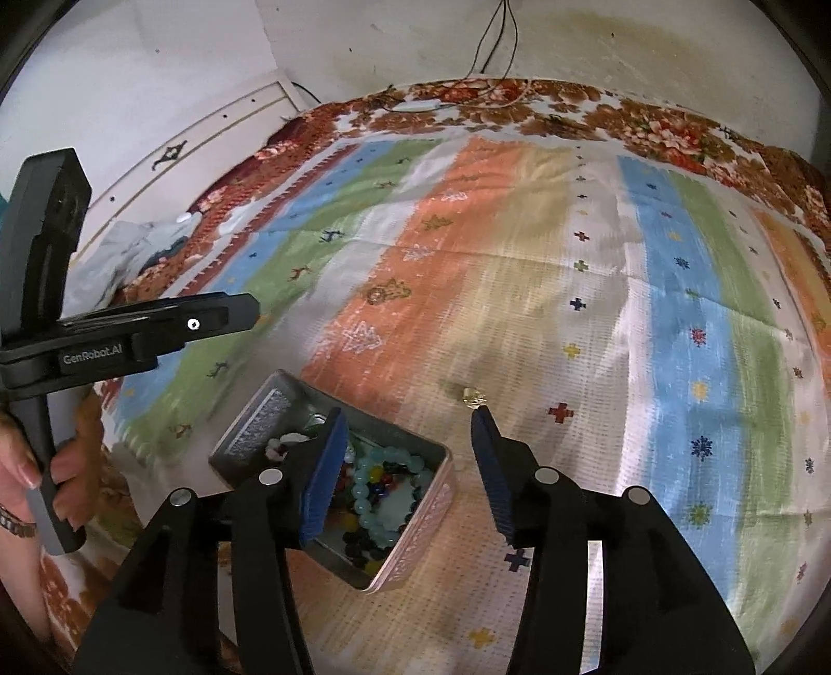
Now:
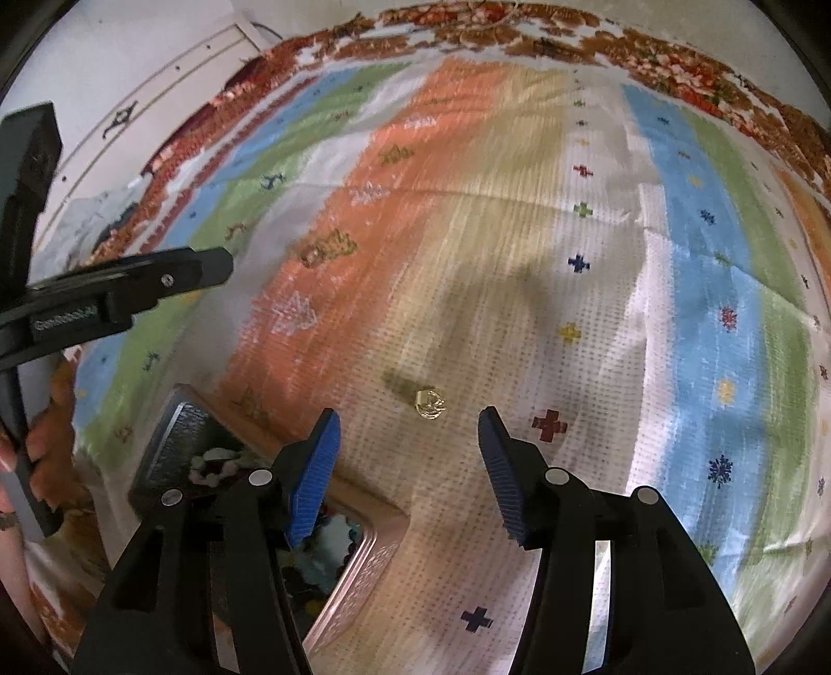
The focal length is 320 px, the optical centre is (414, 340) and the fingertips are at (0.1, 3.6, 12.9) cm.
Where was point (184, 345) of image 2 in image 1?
[255, 358]
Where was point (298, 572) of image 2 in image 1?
[366, 530]
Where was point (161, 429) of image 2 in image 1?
[251, 410]
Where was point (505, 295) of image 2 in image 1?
[524, 327]
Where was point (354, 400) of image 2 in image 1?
[415, 398]
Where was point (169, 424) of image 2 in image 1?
[259, 406]
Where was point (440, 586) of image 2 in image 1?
[486, 535]
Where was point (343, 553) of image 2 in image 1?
[404, 512]
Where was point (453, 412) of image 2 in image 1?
[490, 404]
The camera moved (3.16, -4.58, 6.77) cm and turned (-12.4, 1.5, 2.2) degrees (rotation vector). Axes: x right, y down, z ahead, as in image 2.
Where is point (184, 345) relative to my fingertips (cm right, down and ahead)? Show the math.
Match in image 1: (255, 358)
Lens distortion: too large to triangulate
Estimated depth: about 23.3 cm
Right of the camera: about -20.7 cm
Down from the camera: about 0.5 cm
From the fingertips = (right, down, depth) - fingertips = (-20.7, 0.5, 23.3) - (0.1, 3.6, 12.9) = (-20.8, -3.1, 10.4) cm
Between the fingers? no
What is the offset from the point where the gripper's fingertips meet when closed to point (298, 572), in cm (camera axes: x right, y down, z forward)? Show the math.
Match in image 1: (366, 530)
Lens distortion: too large to triangulate
Estimated depth: about 14.3 cm
Right of the camera: about -6.8 cm
Down from the camera: about 13.7 cm
From the fingertips = (right, down, depth) - fingertips = (-6.8, 13.7, 14.3) - (0.1, 3.6, 12.9) = (-6.9, 10.1, 1.4) cm
Between the fingers? no
